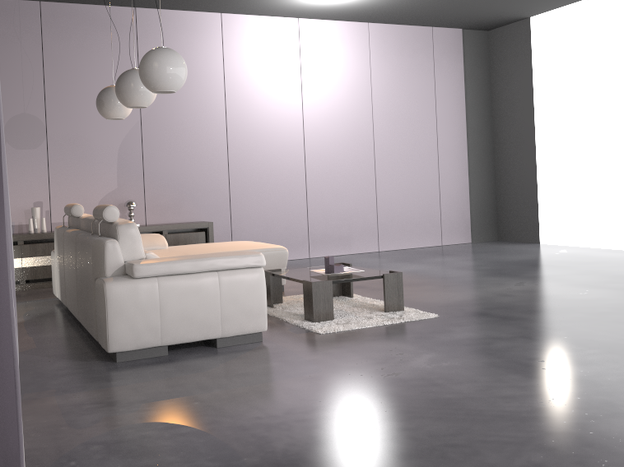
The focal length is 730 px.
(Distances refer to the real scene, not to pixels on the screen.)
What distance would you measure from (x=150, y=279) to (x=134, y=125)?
446 centimetres

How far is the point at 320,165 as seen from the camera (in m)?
9.15

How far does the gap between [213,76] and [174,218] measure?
173 centimetres

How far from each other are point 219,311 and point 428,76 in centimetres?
645

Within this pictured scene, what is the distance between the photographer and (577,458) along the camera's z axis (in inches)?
93.7

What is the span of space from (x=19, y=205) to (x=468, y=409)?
20.1 ft

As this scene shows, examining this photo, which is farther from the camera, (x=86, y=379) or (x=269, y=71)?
(x=269, y=71)

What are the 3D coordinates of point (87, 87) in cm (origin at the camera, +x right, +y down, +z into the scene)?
(-244, -159, 793)

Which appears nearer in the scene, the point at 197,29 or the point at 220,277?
the point at 220,277

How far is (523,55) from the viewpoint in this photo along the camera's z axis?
960 cm

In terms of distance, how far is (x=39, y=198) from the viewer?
7789 millimetres

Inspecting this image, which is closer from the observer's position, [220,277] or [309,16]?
[220,277]

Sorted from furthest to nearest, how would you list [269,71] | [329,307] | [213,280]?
[269,71], [329,307], [213,280]

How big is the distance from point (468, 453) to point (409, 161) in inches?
294

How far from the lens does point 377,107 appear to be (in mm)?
9459

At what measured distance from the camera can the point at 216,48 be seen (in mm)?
8519

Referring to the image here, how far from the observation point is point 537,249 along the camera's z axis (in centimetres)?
889

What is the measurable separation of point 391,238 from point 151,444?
7.13m

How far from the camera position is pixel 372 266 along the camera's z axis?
7.93 metres

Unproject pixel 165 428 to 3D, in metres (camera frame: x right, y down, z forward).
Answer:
(-0.57, 0.76, 2.90)

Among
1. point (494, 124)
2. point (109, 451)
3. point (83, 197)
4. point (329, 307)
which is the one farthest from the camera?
point (494, 124)

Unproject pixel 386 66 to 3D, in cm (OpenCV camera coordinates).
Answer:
(98, -221, 949)

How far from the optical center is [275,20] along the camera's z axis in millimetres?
8807
